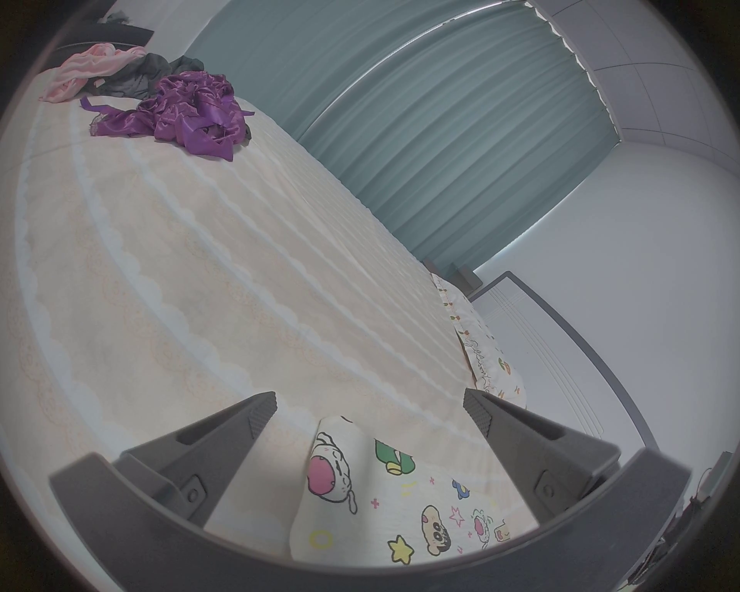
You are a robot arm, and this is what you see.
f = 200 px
1. Next: the spot at pixel 313,386 or the spot at pixel 319,142, which is closer to the camera? Format: JSON
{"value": "spot at pixel 313,386"}
2. The spot at pixel 288,325 closer than the spot at pixel 384,236? Format: JSON
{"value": true}
3. Please report the distance between the lens and the spot at pixel 493,409. [cm] Format: JSON
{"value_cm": 6.5}
4. Range to the spot at pixel 232,403? [cm] Format: JSON
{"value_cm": 10.2}
5. What's the distance to the spot at pixel 227,208 from the camera position? [cm] Format: JSON
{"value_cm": 20.0}
6. Find the real distance, not the image one, between the spot at pixel 232,403 and the spot at pixel 384,236. [cm] Format: JSON
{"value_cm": 87.1}
